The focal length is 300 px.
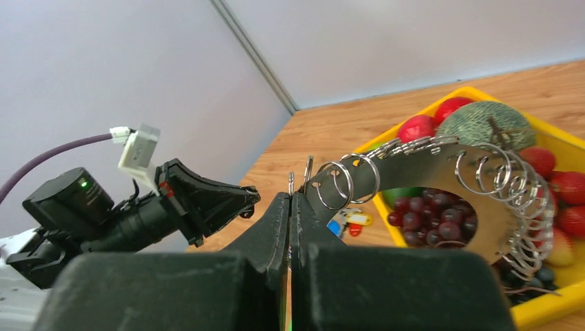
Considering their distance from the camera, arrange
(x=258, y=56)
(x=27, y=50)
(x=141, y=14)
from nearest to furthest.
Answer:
(x=27, y=50) < (x=141, y=14) < (x=258, y=56)

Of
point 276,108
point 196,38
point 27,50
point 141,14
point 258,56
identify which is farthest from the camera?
point 276,108

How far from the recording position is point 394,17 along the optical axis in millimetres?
651

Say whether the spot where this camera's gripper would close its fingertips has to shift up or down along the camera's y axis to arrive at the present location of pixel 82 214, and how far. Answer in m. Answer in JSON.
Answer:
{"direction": "down", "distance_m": 0.036}

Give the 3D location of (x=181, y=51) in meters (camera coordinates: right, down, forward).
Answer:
(-0.309, -0.323, 0.846)

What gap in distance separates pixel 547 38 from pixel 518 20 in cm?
6.1

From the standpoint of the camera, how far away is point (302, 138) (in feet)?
2.892

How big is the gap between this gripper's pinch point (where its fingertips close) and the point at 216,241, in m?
0.646

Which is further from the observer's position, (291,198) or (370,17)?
(370,17)

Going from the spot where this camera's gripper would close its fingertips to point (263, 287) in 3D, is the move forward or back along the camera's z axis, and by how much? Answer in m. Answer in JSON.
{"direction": "back", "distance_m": 0.102}

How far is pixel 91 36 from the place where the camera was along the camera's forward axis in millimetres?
706

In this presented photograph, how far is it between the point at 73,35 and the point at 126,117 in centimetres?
21.3

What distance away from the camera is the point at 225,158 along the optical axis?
93.4cm

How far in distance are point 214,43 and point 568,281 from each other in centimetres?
93.6

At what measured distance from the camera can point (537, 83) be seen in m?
0.521

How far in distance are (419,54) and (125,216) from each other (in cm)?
67.3

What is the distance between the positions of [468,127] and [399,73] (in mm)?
417

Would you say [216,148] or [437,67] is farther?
[216,148]

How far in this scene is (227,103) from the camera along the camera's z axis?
938 millimetres

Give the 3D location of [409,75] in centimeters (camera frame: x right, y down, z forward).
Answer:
(29.8, -22.0, 73.3)

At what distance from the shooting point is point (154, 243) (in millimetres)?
356

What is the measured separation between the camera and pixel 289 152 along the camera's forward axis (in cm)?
86.8

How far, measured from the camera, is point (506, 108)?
373mm

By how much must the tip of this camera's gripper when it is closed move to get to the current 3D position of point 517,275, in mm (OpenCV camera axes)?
(223, 88, 129)

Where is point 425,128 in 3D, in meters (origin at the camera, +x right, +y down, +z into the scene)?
(0.215, -0.056, 0.467)

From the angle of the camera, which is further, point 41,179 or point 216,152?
point 216,152

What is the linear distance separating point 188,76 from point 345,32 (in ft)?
1.500
